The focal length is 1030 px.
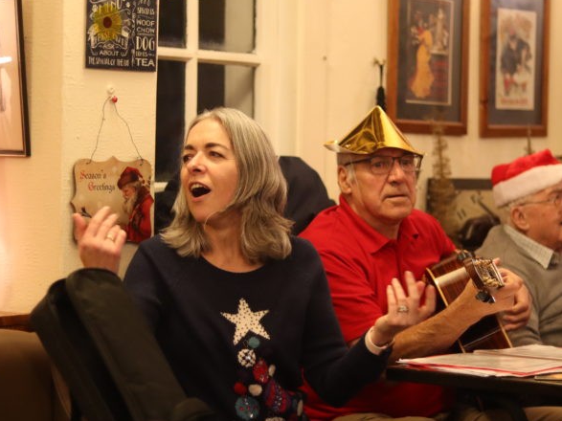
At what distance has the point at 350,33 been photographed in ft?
13.6

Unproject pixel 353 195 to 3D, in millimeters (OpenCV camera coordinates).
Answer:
(234, -48, 3309)

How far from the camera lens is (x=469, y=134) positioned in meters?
4.69

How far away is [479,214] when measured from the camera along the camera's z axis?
4600mm

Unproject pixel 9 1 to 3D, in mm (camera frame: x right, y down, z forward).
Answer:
(-775, -597, 2974)

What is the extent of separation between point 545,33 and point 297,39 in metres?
1.64

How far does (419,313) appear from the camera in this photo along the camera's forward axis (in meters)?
2.68

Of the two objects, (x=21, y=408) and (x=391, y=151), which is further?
(x=391, y=151)

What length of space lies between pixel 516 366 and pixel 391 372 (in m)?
0.33

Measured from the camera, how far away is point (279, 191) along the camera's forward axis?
2.76 metres

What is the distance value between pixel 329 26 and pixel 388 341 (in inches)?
69.3

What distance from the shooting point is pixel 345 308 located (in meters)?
3.01

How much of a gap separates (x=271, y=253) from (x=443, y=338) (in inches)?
23.1

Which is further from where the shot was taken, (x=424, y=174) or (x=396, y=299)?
(x=424, y=174)

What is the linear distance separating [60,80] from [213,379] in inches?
38.1

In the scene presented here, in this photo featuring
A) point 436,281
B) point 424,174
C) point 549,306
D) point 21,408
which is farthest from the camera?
point 424,174

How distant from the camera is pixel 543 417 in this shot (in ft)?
10.7

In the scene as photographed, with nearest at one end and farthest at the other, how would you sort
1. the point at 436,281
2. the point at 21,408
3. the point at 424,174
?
the point at 21,408 → the point at 436,281 → the point at 424,174

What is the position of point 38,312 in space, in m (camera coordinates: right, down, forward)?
(-0.49, 0.20, 2.08)

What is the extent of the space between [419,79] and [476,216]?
0.67 meters

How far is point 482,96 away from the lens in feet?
15.5

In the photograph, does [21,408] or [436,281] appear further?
[436,281]

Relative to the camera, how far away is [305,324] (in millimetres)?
2725
